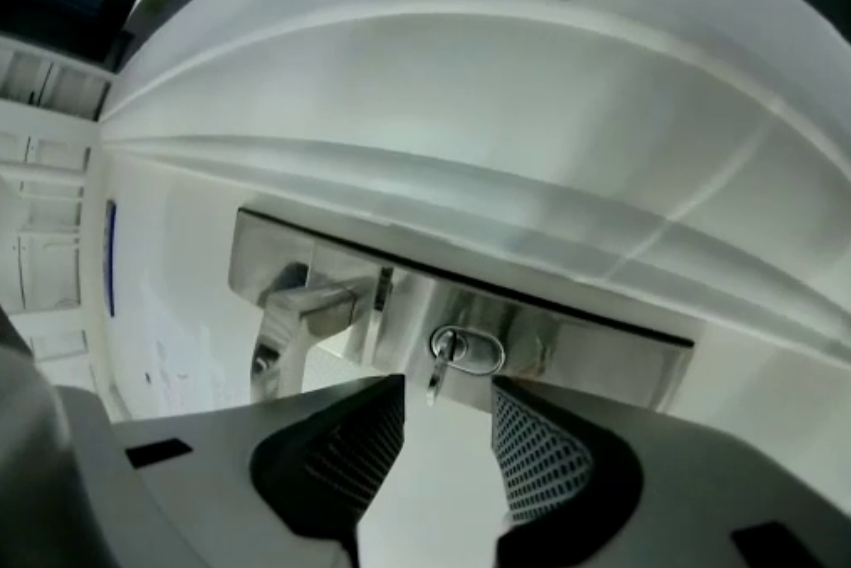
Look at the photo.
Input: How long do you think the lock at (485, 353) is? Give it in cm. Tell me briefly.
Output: Along its longest axis, the lock at (485, 353) measures 4.1 cm.
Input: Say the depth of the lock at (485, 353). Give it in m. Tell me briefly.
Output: From the viewpoint of this photo, the lock at (485, 353) is 0.125 m away.
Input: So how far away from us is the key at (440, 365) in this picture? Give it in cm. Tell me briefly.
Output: The z-distance from the camera to the key at (440, 365) is 13.2 cm.
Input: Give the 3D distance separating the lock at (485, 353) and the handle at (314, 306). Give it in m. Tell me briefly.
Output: The lock at (485, 353) and the handle at (314, 306) are 0.087 m apart.
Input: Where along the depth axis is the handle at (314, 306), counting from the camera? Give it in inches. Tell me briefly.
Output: In this image, the depth of the handle at (314, 306) is roughly 4.1 in.
